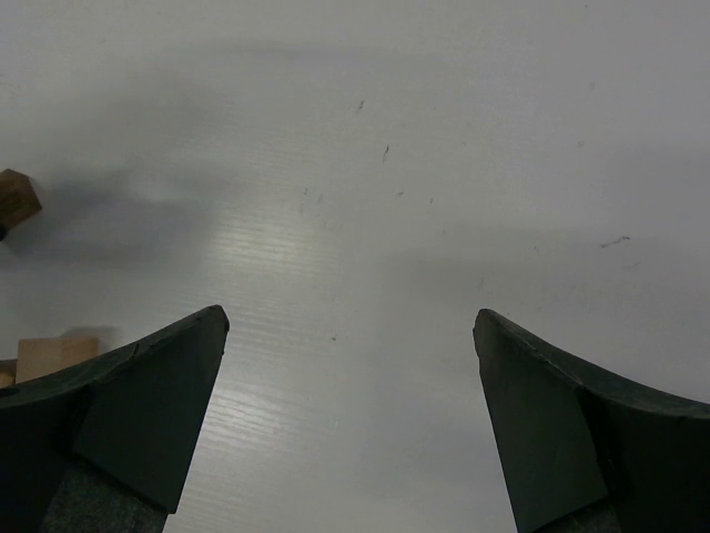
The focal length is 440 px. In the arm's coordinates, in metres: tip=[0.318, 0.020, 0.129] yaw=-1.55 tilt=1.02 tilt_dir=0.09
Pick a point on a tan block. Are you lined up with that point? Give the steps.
Tan block: pixel (40, 355)
Where the gripper would land if it went straight down: (378, 322)
Offset right in the image: about -0.198 m
Offset up in the image: about -0.021 m
Image right, in the arm's axes = (cos(yaw), sin(yaw)) = (cos(-1.55), sin(-1.55)) = (0.021, -1.000)
Image up, in the arm's axes = (-sin(yaw), cos(yaw)) = (1.000, 0.021)
Move = offset right * image right + offset up * image up = -0.198 * (0.021, -1.000) + (-0.021) * (1.000, 0.021) = (-0.025, 0.198) m
Goal = tip + move = (0.318, 0.020) + (-0.025, 0.198) = (0.293, 0.218) m
Length of the move = sqrt((-0.025)^2 + 0.198^2) = 0.200 m
Lined up (within 0.02 m)? 0.200 >= 0.02, so no
